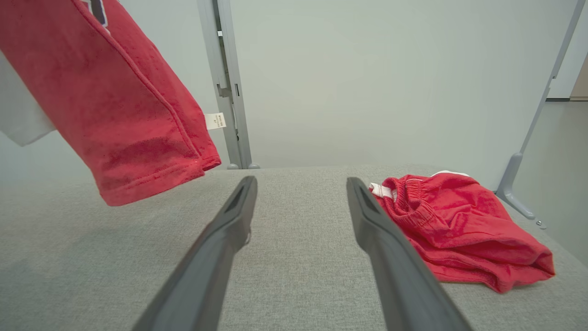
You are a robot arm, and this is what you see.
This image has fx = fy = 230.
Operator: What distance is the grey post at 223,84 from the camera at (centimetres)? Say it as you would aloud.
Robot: Sixty-seven centimetres
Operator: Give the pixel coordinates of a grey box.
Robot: No grey box visible
